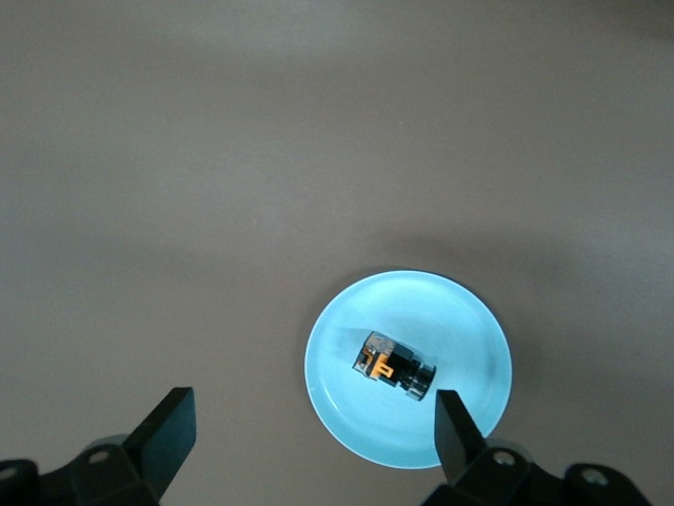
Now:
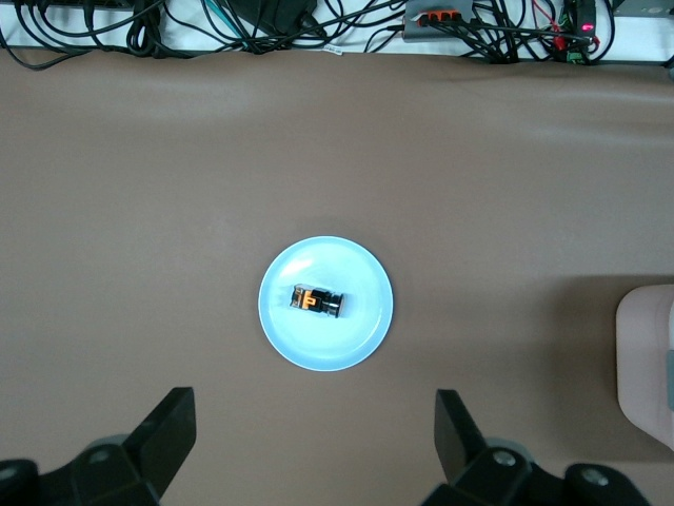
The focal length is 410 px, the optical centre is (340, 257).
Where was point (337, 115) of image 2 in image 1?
[482, 75]
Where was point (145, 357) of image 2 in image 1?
[145, 382]
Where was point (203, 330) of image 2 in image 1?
[225, 364]
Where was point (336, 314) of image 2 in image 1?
[420, 396]
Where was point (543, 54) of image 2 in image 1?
out of view
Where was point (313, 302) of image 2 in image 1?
[388, 372]
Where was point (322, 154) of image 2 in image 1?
[445, 137]
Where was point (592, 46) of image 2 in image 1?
out of view
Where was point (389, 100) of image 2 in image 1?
[576, 62]
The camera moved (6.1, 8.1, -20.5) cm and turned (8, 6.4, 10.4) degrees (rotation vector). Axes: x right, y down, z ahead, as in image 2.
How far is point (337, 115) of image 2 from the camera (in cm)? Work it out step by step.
Match in image 1: (482, 75)
Lens distortion: small
Without the rotation = (482, 75) rotated by (-8, -6.4, -10.4) degrees = (400, 127)
Shift in x = 400 - 337 = 63 px
Pixels from centre = 400 - 340 = 60 px
Depth = (focal length * move right - pixels from centre * move ahead) / shift = (410 * 6.1 - 60 * (-20.5)) / 63 = (2501 - (-1230)) / 63 = 3731 / 63 = 59.2 cm
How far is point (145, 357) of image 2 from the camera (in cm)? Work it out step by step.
Match in image 1: (145, 382)
Lens distortion: small
Without the rotation = (145, 382) rotated by (-8, -6.4, -10.4) degrees = (106, 501)
Shift in y = 501 - 357 = 144 px
Pixels from centre = 501 - 257 = 244 px
Depth = (focal length * move down - pixels from centre * move ahead) / shift = (410 * 8.1 - 244 * (-20.5)) / 144 = (3321 - (-5002)) / 144 = 8323 / 144 = 57.8 cm
